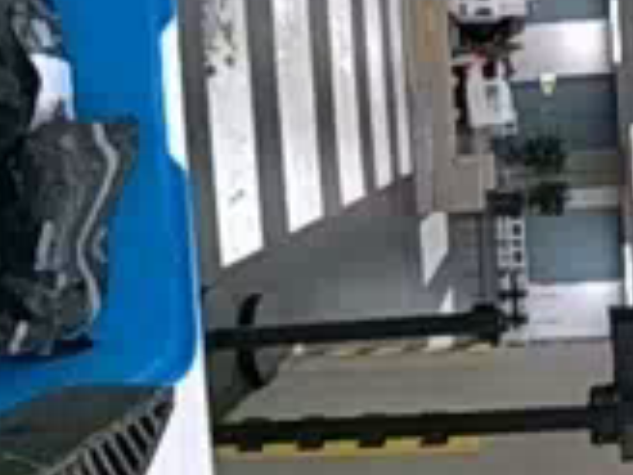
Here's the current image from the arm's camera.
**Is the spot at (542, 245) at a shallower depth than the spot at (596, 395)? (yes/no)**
No

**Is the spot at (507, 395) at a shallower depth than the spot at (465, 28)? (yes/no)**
Yes

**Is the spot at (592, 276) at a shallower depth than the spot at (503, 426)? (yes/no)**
No

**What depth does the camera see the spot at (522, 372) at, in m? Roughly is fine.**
2.9 m

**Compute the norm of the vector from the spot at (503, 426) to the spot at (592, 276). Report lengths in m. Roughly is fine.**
8.8 m

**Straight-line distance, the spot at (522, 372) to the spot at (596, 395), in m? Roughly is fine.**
1.2 m

